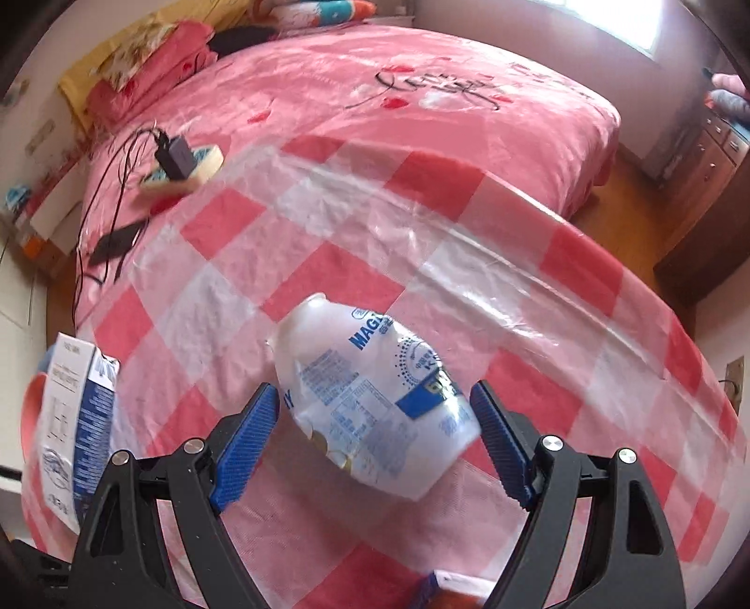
Question: Does a 9 centimeters opening suffice to grasp the white plastic yogurt bottle at (x=375, y=398) across its width?
Answer: Yep.

Question: Is the bed at (x=422, y=93) farther from the camera than the white plastic yogurt bottle at (x=375, y=398), or is it the other way around?
Answer: The bed.

